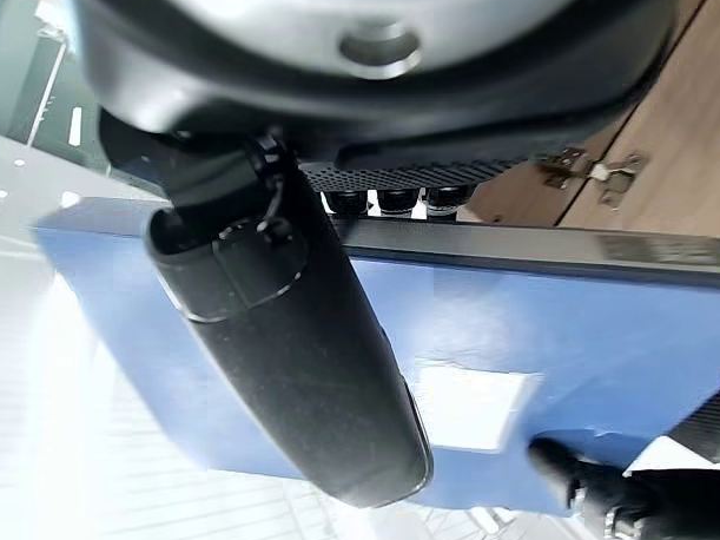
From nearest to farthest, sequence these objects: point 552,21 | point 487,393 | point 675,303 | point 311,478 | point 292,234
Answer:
point 552,21 → point 292,234 → point 311,478 → point 675,303 → point 487,393

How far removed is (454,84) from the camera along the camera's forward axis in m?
0.053

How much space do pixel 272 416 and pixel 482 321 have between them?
93 mm

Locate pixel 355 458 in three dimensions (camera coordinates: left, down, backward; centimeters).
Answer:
(0.1, 4.4, -8.2)

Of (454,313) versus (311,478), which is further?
(454,313)

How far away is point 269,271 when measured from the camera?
64mm

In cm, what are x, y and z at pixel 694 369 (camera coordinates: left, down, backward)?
(-12.3, 3.7, -13.1)

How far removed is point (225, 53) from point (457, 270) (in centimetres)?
10.4

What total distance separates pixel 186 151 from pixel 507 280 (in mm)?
112

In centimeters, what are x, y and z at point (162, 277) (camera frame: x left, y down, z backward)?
(3.6, 0.1, -6.4)

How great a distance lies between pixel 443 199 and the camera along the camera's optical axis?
13.8 cm

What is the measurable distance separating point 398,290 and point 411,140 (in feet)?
0.256

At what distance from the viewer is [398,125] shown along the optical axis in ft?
0.189

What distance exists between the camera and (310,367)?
2.90 inches

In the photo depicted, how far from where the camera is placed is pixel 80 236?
162 mm

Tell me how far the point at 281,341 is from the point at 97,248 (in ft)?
0.457

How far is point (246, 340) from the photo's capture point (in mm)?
68

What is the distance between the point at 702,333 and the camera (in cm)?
12.1

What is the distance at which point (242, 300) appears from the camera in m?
0.065

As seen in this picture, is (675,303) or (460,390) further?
(460,390)

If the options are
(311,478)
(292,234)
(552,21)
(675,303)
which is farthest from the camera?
(675,303)
